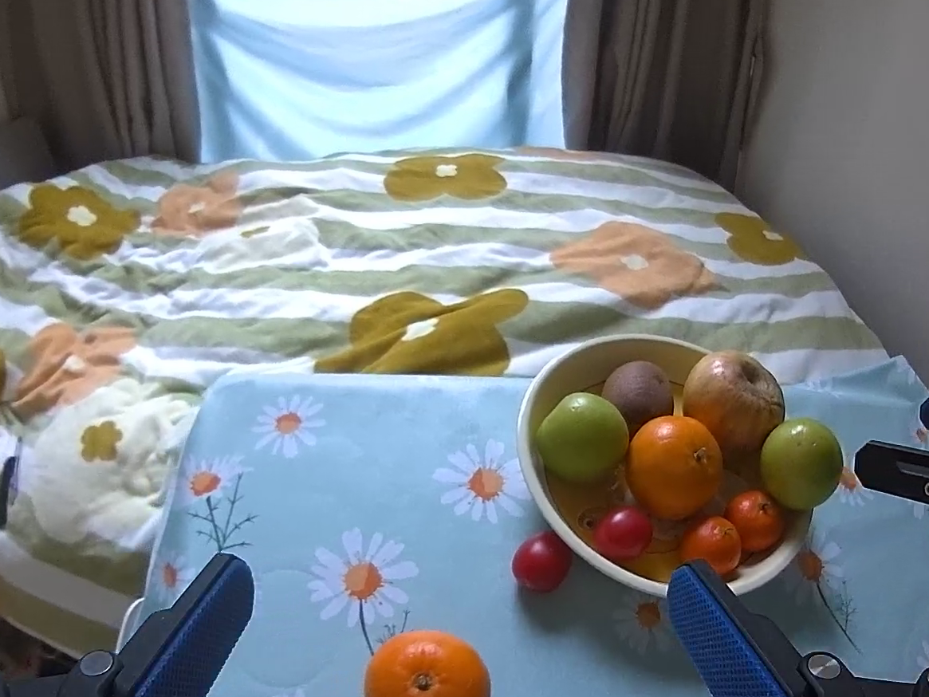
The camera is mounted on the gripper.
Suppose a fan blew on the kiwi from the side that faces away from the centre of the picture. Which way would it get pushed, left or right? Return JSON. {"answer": "left"}
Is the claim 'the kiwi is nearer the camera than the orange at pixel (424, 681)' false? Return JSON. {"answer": "yes"}
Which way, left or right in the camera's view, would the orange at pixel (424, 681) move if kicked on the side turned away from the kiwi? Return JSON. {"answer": "right"}
